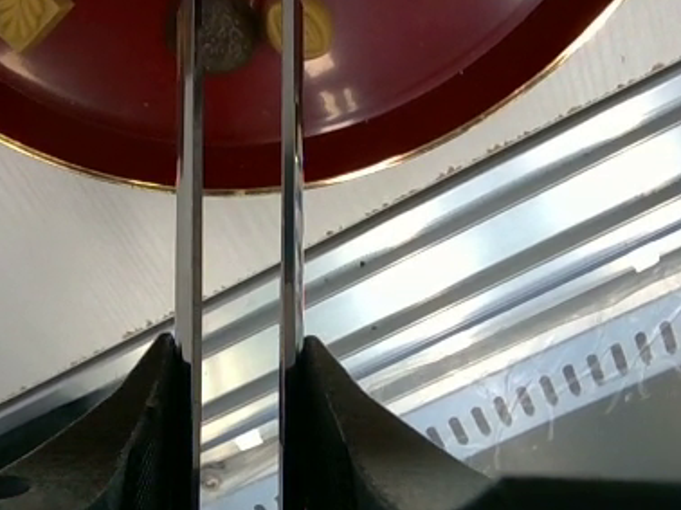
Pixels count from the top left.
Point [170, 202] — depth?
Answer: 26.5 cm
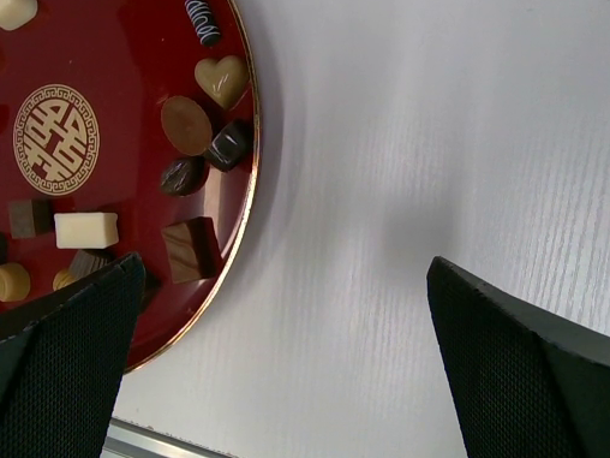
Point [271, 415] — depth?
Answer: 27.2 cm
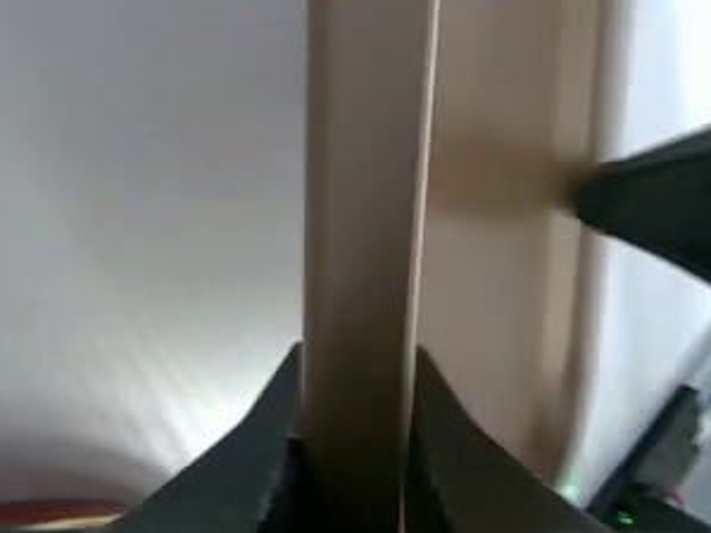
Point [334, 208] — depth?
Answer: 9.1 cm
